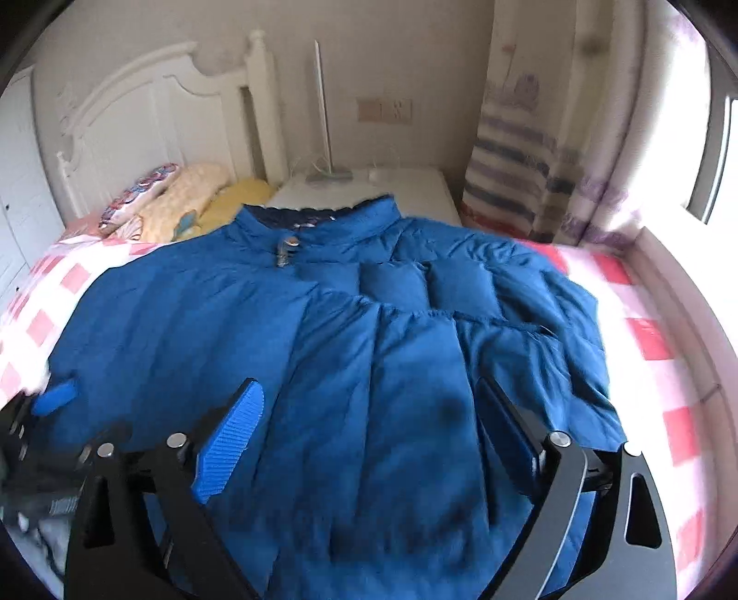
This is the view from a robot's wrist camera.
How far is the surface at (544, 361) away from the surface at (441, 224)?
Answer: 20.0 cm
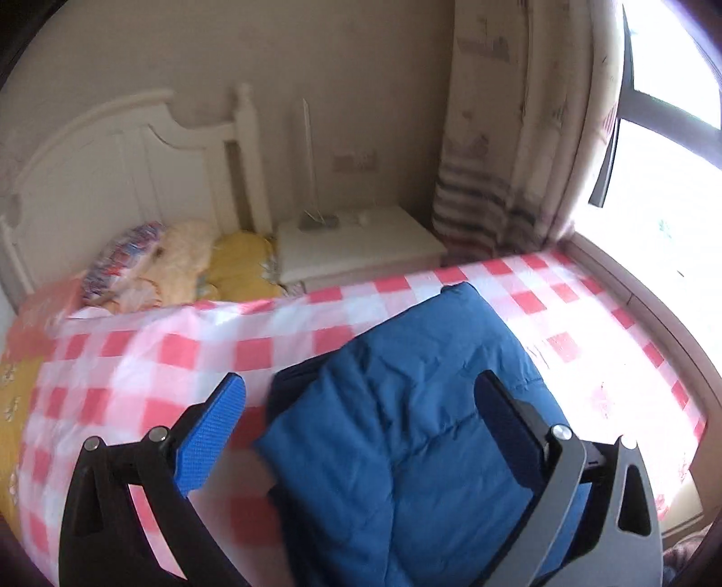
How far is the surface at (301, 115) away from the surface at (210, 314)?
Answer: 81.9 cm
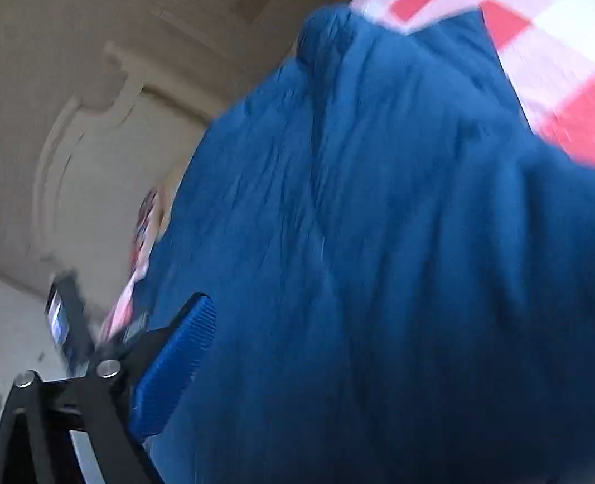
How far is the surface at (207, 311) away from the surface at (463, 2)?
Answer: 25.2 cm
